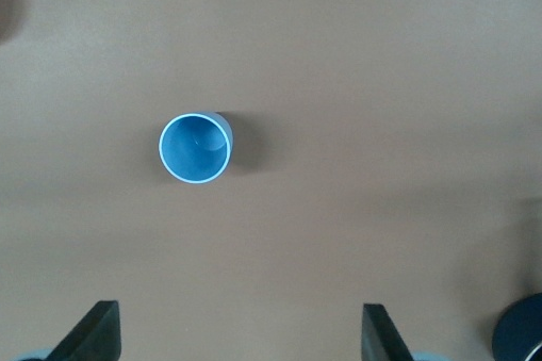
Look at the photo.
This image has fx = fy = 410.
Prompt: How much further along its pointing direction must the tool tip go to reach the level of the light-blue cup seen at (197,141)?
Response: The axial distance from the jaws to the light-blue cup seen at (197,141) is 404 mm.

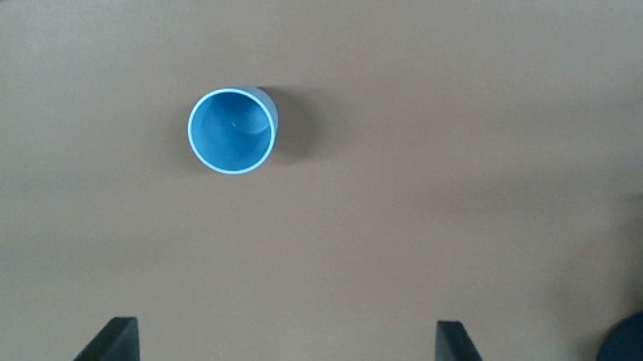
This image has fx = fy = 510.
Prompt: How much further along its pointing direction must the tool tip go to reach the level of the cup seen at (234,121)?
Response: The axial distance from the jaws to the cup seen at (234,121) is 404 mm.

